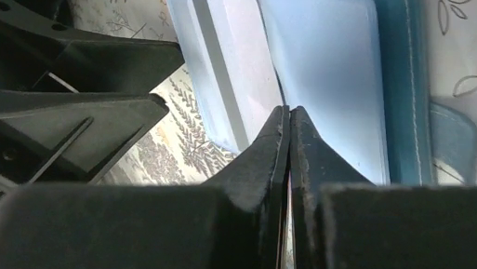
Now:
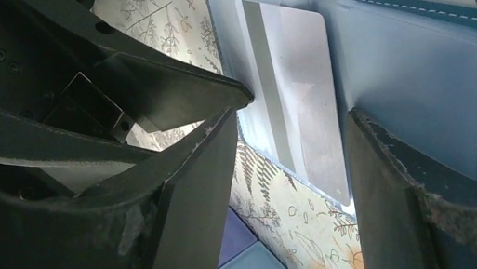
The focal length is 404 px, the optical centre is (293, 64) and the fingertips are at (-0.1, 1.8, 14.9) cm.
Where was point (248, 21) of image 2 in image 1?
[199, 17]
